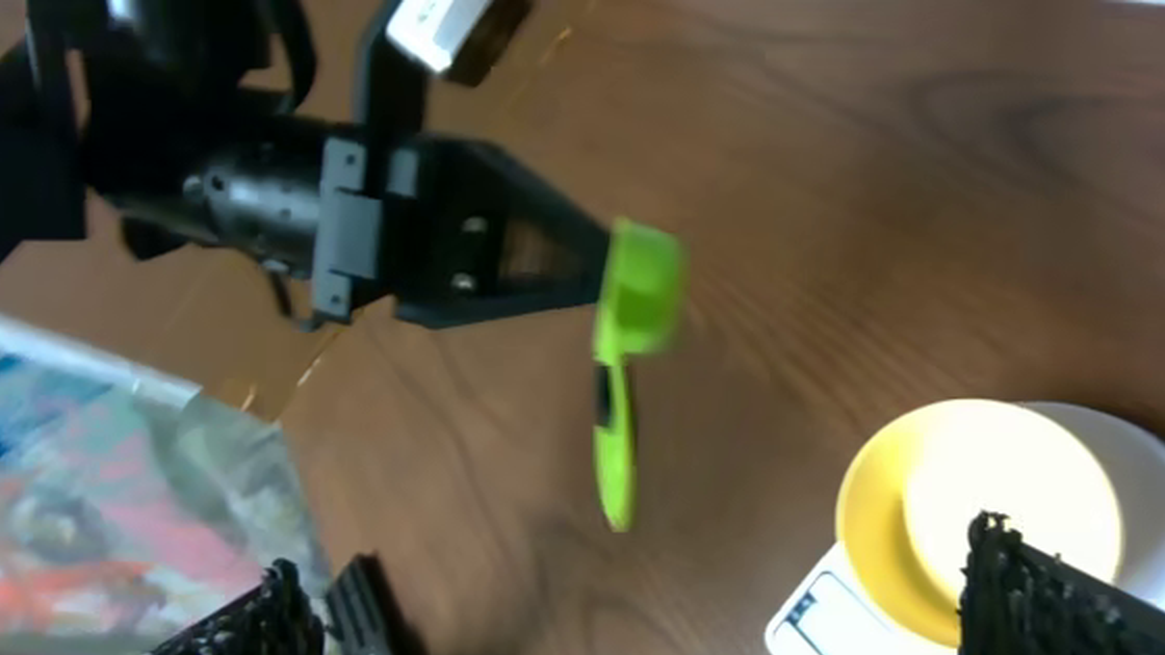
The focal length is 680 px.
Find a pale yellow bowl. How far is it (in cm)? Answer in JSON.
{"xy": [972, 456], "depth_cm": 35.1}
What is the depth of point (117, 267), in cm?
76.4
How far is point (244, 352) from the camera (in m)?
0.89
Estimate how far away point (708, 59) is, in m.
0.69
